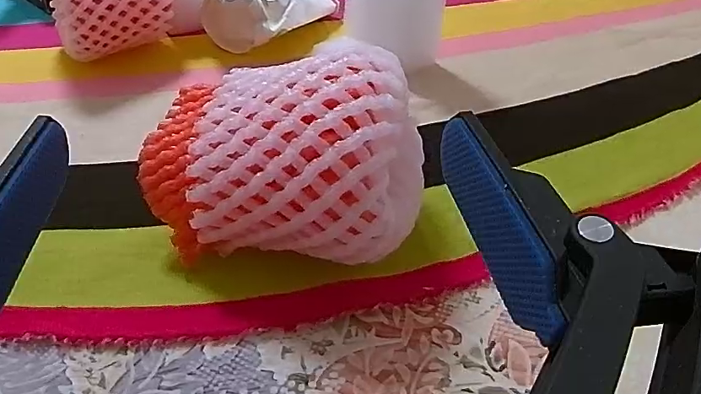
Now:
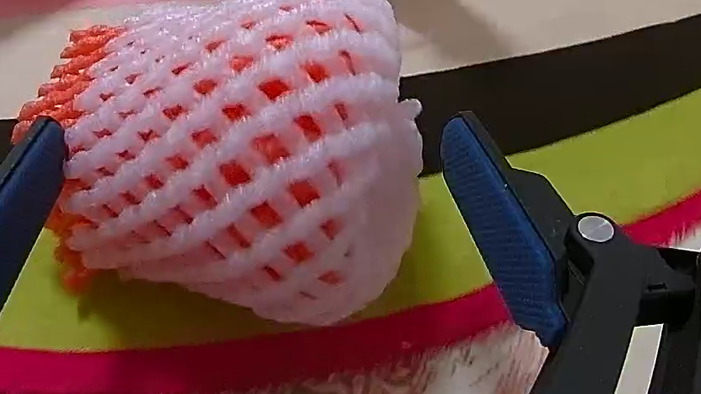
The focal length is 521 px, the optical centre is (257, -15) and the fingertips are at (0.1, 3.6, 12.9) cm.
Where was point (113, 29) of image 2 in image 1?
[212, 85]
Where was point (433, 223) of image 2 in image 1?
[439, 215]
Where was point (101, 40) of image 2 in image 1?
[205, 92]
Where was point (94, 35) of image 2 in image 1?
[198, 89]
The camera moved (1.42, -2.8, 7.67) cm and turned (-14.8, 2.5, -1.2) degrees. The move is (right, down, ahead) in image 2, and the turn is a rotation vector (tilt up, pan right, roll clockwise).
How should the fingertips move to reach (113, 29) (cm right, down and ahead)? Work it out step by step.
Same point in image 1: (212, 85)
Lens distortion: small
With the camera's turn undone = (212, 85) rotated by (14.8, -2.5, 1.2) degrees = (189, -52)
Shift in y = -52 - 29 = -81 px
Pixels from centre = -52 - (-15) = -37 px
Depth = (focal length · move down - pixels from centre · move ahead) / shift = (521 · (-2.8) - (-37) · 7.67) / (-81) = (-1458.8 - (-283.79)) / (-81) = -1175.01 / (-81) = 14.5 cm
Right of the camera ≈ -4.2 cm
Down from the camera ≈ 1.3 cm
From the fingertips = (right, down, depth) - fingertips = (-4.2, 1.3, 14.5) - (0.1, 3.6, 12.9) = (-4.3, -2.3, 1.6) cm
Is that point where the fingertips would close? no
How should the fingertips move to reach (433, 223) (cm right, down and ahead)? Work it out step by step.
Same point in image 1: (439, 215)
Lens distortion: significant, but it mostly cancels in the depth
With the camera's turn undone = (439, 215) rotated by (14.8, -2.5, 1.2) degrees = (398, 69)
Shift in y = 69 - 223 = -154 px
Pixels from centre = 69 - (-15) = 84 px
Depth = (focal length · move down - pixels from centre · move ahead) / shift = (521 · (-2.8) - 84 · 7.67) / (-154) = (-1458.8 - 644.28) / (-154) = -2103.08 / (-154) = 13.7 cm
Right of the camera ≈ 5.2 cm
Down from the camera ≈ 7.1 cm
From the fingertips = (right, down, depth) - fingertips = (5.2, 7.1, 13.7) - (0.1, 3.6, 12.9) = (5.1, 3.5, 0.8) cm
Is that point where the fingertips would close? no
